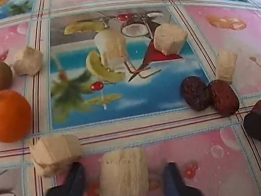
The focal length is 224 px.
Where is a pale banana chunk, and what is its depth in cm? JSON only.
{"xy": [123, 181], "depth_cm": 10.4}
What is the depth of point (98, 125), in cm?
14.5
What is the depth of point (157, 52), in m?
0.18
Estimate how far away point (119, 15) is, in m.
0.21
